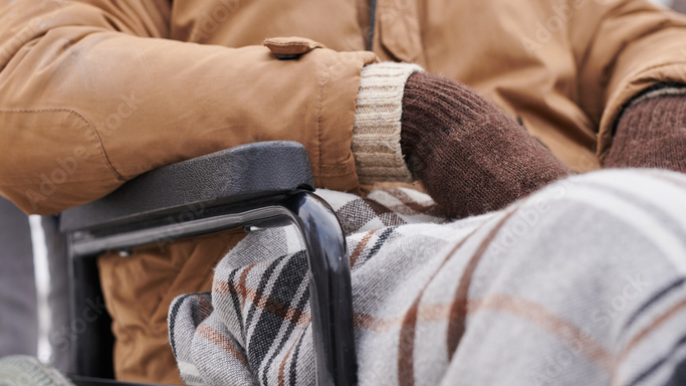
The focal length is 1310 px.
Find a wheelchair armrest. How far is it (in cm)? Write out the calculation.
Location: (199, 184)
Edges: (60, 220), (307, 158)
Span in the image = √((307 − 60)² + (220 − 158)²) = 255 px
Actual span ≈ 18.7 cm
Depth = focal length × actual span / span in the image = 1310 × 18.7 / 255 = 96.1 cm
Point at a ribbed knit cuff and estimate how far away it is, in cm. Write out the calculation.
Location: (381, 123)
Edges: (376, 182), (385, 62)
Span in the image = √((385 − 376)² + (182 − 62)²) = 120 px
Actual span ≈ 9.4 cm
Depth = focal length × actual span / span in the image = 1310 × 9.4 / 120 = 102.6 cm
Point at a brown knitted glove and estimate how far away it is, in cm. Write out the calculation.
Location: (470, 149)
Edges: (402, 101), (532, 191)
Span in the image = √((532 − 402)² + (191 − 101)²) = 158 px
Actual span ≈ 12.4 cm
Depth = focal length × actual span / span in the image = 1310 × 12.4 / 158 = 102.8 cm
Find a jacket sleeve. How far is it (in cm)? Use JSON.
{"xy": [126, 71], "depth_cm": 104.6}
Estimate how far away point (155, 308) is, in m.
1.150
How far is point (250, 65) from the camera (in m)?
1.042
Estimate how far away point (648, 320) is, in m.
0.749
